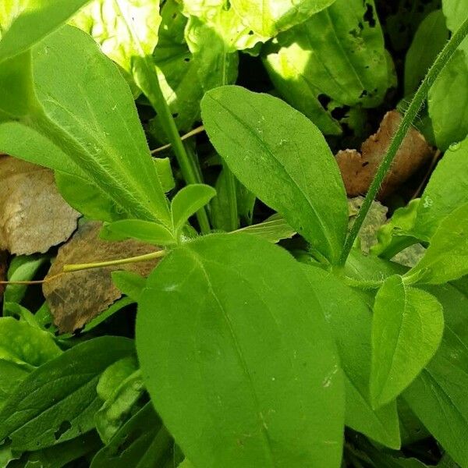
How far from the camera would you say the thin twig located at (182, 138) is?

Approximately 44.5 centimeters.

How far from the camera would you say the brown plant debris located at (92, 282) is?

Approximately 41.5 centimeters.

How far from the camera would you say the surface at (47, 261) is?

Approximately 43.7 centimeters.

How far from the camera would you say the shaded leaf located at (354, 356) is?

Approximately 31.6 centimeters.

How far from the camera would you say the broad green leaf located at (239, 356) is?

Approximately 28.4 centimeters.

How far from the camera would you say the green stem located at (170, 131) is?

Approximately 42.8 centimeters.

